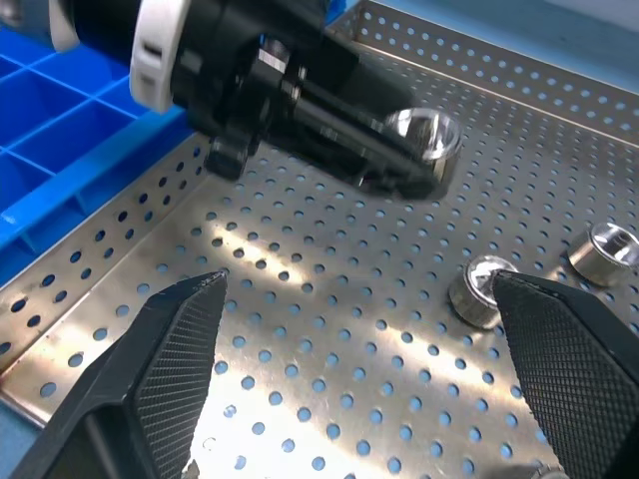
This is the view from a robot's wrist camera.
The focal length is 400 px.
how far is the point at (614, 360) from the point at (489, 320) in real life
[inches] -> approximately 6.8 in
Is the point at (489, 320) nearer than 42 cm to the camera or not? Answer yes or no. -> yes
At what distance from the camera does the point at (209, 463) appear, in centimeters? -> approximately 16.9 cm
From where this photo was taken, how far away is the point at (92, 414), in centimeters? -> approximately 5.6 cm
